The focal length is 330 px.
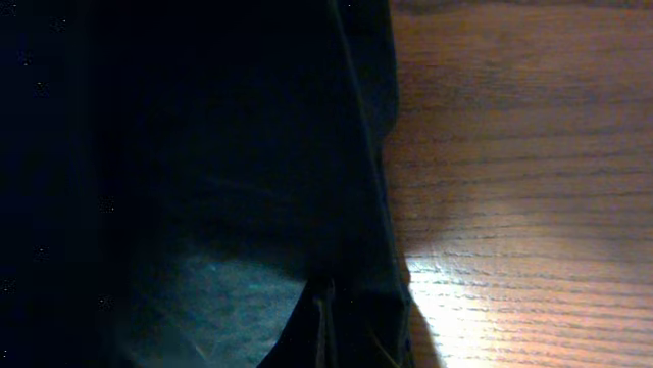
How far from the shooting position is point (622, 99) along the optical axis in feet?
0.225

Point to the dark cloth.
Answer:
(204, 153)

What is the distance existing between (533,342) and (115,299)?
0.131m

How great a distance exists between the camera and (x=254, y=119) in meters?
0.083

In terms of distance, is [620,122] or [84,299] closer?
[620,122]

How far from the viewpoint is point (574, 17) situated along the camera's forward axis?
2.57 inches

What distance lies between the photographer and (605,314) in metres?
0.086

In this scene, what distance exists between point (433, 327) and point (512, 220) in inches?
1.56

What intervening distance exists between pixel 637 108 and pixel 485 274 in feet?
0.164

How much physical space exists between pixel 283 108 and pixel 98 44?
50mm

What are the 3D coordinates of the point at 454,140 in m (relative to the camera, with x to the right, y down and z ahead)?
(0.031, -0.010, 0.078)

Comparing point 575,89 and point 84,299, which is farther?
point 84,299

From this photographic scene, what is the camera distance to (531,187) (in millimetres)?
78

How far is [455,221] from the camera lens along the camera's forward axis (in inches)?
3.32

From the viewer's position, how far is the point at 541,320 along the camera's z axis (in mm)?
90

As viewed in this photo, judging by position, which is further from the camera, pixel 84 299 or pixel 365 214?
pixel 84 299

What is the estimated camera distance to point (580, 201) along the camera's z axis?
7.7cm

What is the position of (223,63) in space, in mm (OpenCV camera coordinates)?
(-24, -28, 79)
